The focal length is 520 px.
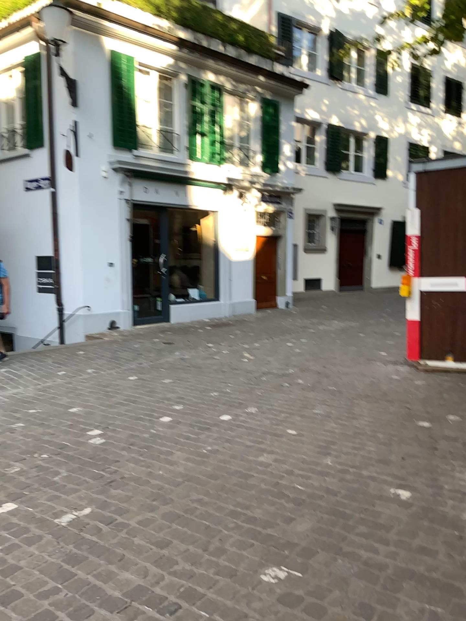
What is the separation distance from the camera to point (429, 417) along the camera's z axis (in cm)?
424

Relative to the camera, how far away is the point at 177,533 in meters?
2.49

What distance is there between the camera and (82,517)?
2676mm

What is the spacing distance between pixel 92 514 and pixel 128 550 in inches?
17.2

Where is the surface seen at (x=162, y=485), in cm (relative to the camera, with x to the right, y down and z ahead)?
(-41, 107, 306)

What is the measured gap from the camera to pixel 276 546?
2369 millimetres

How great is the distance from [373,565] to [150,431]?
2.24m

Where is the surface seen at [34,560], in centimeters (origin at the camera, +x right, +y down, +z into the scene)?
(-88, 114, 229)

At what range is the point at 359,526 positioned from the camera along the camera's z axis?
8.27 ft

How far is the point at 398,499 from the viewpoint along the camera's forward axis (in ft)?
9.15

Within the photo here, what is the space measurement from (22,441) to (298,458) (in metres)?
2.10

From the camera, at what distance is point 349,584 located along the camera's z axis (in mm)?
2086

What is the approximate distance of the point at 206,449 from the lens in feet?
12.0

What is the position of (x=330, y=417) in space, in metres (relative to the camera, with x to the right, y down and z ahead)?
(0.81, 0.94, 4.27)

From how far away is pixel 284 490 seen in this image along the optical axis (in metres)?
2.95
